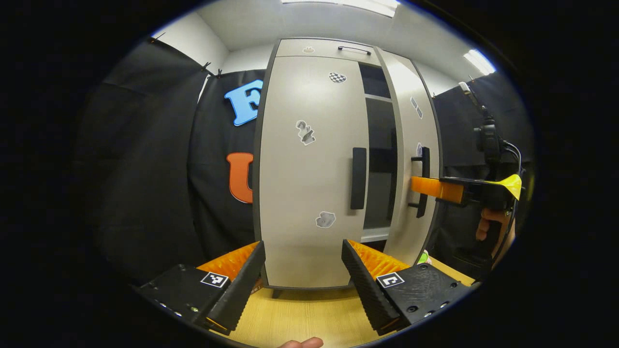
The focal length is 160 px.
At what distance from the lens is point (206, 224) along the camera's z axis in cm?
63.6

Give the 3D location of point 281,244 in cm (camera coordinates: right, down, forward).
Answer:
(-6.5, 18.3, 33.0)

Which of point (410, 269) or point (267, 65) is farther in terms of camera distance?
point (267, 65)

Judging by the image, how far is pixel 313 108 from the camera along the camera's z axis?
31.5 cm

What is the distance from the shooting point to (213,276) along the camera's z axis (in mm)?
63

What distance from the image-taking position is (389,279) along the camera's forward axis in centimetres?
6.3

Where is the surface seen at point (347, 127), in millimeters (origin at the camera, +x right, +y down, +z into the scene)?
(86, -122, 319)

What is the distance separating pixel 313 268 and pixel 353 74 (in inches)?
23.36

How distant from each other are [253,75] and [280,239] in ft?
3.305

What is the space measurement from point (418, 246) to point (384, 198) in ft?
1.031

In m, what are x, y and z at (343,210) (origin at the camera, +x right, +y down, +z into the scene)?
(0.077, 0.086, 0.329)

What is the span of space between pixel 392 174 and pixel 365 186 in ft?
1.372

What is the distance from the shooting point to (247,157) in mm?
685

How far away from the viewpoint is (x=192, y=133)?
625 mm

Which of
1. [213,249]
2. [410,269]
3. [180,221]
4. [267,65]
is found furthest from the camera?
[213,249]

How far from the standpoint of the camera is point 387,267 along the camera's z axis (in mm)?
85

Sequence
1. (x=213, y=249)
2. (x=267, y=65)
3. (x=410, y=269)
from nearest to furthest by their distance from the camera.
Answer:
(x=410, y=269)
(x=267, y=65)
(x=213, y=249)

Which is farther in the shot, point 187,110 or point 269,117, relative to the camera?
point 187,110

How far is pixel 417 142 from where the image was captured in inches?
12.52

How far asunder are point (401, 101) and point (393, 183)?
1.404 feet

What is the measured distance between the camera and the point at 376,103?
35.1 cm

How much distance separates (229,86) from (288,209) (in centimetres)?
91.5

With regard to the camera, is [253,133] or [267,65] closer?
[267,65]
